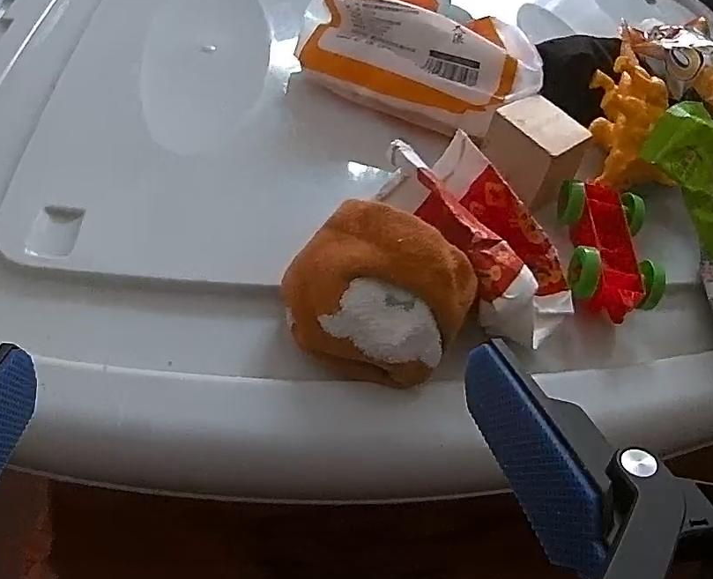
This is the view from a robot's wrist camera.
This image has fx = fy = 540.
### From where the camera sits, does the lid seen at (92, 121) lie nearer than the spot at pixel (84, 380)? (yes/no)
no

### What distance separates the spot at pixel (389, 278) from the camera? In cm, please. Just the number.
16.7

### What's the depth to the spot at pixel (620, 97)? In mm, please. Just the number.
240

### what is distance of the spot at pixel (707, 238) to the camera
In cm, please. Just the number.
22.2

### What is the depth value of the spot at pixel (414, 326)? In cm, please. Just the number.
16.5

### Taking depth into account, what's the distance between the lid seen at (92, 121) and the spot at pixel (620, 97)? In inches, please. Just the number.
10.6

